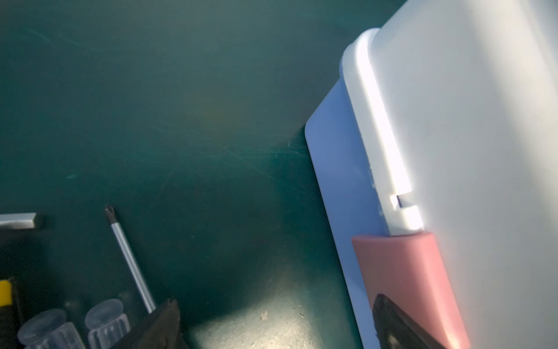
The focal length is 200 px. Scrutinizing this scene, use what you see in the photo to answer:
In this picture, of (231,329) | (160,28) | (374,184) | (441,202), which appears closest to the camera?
(441,202)

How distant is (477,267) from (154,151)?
0.583ft

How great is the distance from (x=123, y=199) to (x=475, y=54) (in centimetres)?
17.7

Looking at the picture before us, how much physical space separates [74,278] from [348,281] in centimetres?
17.5

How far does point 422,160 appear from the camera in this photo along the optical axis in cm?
8.4

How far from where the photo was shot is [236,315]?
0.131 meters

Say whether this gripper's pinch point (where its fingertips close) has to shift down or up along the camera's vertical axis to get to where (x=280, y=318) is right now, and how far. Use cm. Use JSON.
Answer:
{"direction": "down", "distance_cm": 3.8}

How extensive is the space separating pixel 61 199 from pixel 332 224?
0.581 ft

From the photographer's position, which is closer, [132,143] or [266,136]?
[132,143]

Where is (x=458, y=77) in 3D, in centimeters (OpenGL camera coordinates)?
(6.3, 3.5, -6.8)

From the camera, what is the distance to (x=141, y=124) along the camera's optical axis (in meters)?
0.133

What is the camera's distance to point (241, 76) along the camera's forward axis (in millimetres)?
166

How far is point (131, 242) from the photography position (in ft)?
0.393

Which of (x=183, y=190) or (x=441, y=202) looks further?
(x=183, y=190)

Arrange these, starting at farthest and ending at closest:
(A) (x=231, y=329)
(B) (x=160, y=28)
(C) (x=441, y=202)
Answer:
1. (B) (x=160, y=28)
2. (A) (x=231, y=329)
3. (C) (x=441, y=202)

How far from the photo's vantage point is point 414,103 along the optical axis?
0.082 metres

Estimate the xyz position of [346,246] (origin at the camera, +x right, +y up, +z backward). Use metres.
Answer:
(0.053, -0.043, -0.145)

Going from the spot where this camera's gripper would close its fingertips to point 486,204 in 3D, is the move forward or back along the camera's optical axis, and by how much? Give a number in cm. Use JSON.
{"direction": "back", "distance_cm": 2.6}

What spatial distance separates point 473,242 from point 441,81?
58 millimetres

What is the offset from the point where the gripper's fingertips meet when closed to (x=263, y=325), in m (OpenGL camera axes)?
(-0.007, -0.040, -0.042)

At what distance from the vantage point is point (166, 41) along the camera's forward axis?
15.0 cm

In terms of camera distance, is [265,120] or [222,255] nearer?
[222,255]

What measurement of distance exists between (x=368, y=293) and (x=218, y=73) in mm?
184

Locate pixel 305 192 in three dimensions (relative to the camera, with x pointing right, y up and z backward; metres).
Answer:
(0.025, -0.006, -0.165)

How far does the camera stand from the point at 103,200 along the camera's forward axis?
0.390 ft

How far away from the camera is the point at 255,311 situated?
136 millimetres

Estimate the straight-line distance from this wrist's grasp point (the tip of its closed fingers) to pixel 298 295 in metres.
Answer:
0.063
